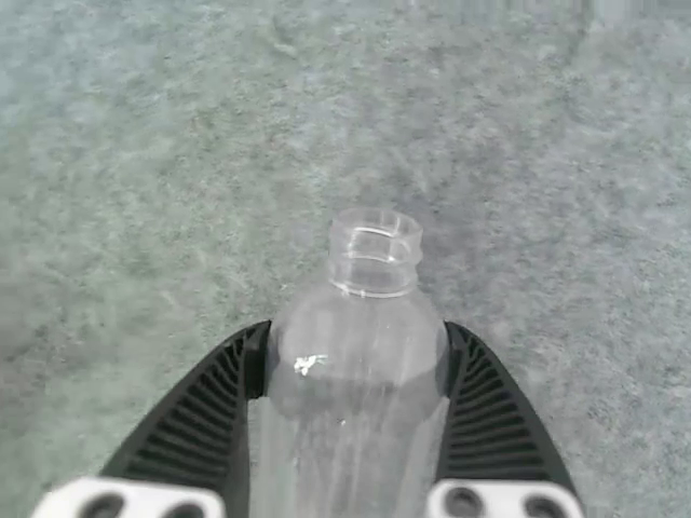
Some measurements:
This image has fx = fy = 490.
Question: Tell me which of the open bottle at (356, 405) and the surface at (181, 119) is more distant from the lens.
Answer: the surface at (181, 119)

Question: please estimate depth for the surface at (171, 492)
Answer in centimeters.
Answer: 7.4 centimeters

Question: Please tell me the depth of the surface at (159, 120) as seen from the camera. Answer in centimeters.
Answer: 24.0 centimeters

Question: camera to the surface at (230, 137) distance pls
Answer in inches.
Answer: 9.4 inches

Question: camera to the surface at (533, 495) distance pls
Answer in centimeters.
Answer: 7.5 centimeters

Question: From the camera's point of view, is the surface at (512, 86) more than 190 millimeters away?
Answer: yes

